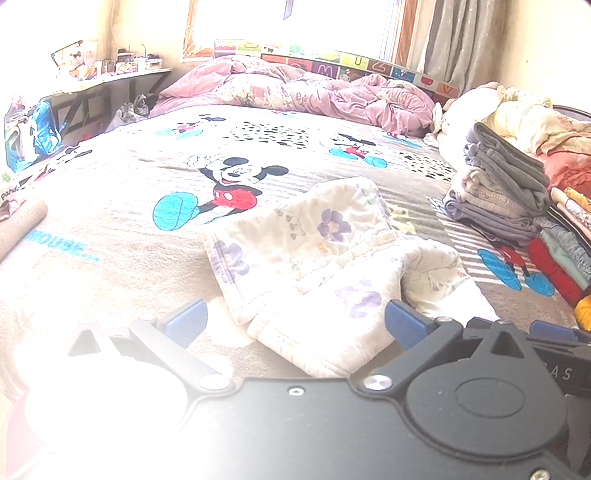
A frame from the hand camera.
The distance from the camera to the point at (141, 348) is seventy-three millimetres.
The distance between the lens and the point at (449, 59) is one thousand three hundred eighty-one millimetres.
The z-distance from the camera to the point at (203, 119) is one thousand four millimetres.
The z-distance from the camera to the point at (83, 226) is three hundred fifty millimetres.
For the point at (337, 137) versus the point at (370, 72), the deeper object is the point at (370, 72).
